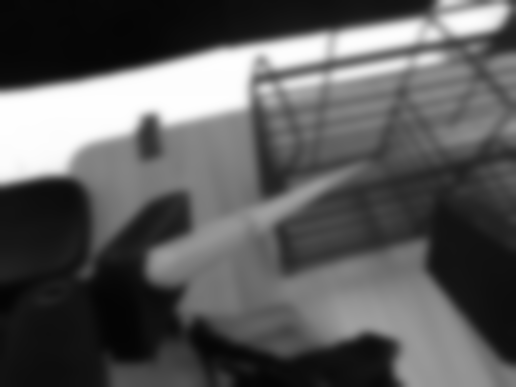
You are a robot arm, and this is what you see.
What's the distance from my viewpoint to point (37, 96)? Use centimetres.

135.4 centimetres

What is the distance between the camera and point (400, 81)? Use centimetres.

37.0 centimetres

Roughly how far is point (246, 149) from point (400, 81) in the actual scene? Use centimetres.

18.8 centimetres

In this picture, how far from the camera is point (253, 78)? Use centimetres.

18.5 centimetres

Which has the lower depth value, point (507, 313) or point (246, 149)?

point (507, 313)

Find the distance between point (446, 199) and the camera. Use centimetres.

8.7 centimetres

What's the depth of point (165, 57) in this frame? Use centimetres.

106.4 centimetres

